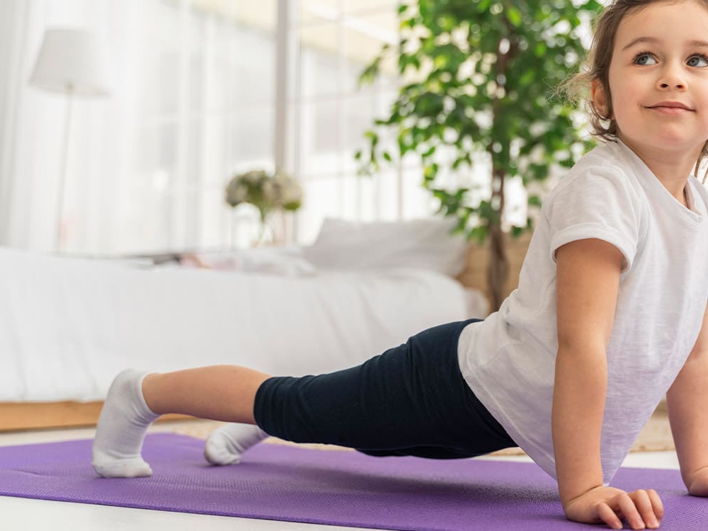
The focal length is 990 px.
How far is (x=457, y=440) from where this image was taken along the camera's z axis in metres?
1.15

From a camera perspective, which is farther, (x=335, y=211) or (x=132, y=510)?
(x=335, y=211)

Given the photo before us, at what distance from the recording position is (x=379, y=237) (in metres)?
3.58

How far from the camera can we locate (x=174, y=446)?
5.97 ft

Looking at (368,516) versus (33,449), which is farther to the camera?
(33,449)

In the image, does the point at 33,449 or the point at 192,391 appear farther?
the point at 33,449

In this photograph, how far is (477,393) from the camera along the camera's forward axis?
110 cm

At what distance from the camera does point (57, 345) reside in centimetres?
220

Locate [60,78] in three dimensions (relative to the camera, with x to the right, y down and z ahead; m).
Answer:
(-1.23, -0.79, 4.31)

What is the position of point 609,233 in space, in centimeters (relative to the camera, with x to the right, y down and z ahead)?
(25, -3, 97)

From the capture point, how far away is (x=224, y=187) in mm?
4362

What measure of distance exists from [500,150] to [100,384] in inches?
67.1

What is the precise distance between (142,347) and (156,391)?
1.08 metres

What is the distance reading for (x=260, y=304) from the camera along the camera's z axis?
103 inches

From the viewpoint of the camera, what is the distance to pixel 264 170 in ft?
13.3

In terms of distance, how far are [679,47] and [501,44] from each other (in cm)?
245

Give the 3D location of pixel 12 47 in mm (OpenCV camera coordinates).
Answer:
(-1832, -1172, 5518)

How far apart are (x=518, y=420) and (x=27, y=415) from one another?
1472 mm

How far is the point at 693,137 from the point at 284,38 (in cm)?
389

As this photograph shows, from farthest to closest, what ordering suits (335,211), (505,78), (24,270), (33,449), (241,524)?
(335,211), (505,78), (24,270), (33,449), (241,524)

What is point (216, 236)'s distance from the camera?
495cm

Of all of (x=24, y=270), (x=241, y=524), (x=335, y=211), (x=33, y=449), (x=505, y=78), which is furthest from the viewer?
(x=335, y=211)

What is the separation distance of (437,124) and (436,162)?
549 mm
